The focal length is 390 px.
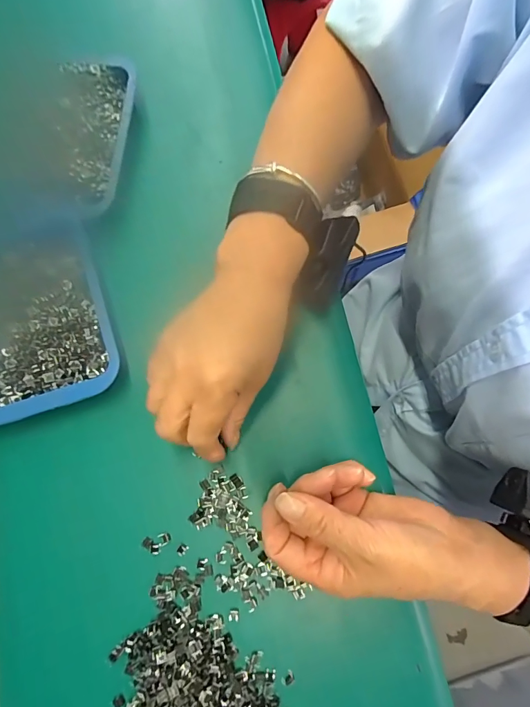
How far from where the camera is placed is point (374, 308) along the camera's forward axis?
1.518ft

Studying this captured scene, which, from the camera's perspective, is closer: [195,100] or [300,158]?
[300,158]

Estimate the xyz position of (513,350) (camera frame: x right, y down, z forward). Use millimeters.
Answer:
(144, 0, 217)

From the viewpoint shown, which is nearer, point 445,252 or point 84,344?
point 445,252

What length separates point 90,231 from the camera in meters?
0.335

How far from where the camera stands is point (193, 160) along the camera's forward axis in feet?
1.227

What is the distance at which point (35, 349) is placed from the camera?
301 millimetres

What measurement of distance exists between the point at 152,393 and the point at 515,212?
0.792 feet

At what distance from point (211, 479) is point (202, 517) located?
0.091ft

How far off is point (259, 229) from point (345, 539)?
0.196 meters

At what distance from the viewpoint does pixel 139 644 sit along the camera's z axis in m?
0.246

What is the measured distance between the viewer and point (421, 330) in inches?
12.66

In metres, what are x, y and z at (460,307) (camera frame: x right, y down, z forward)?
(0.135, -0.029, 0.265)

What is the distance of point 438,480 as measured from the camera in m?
0.390

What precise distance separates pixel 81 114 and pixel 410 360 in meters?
0.356

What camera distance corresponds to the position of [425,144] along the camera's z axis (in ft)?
0.964

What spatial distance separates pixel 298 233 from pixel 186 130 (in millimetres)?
188

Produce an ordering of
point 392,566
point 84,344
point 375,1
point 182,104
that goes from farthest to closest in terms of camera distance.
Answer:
1. point 182,104
2. point 84,344
3. point 375,1
4. point 392,566

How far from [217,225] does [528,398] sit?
0.928 feet

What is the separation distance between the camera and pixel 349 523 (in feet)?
0.672

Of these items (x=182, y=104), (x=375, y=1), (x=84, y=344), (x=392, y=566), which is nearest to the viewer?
(x=392, y=566)

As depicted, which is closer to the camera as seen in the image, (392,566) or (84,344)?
(392,566)

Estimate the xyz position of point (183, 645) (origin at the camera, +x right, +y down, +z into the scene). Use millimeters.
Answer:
(-55, 200, 241)
